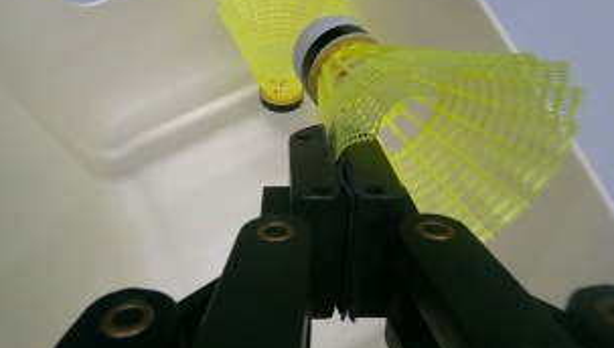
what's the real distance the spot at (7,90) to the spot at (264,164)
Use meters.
0.140
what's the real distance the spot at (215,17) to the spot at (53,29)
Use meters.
0.083
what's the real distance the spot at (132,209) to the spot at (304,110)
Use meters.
0.123
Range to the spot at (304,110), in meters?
0.281
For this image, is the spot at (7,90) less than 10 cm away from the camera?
No
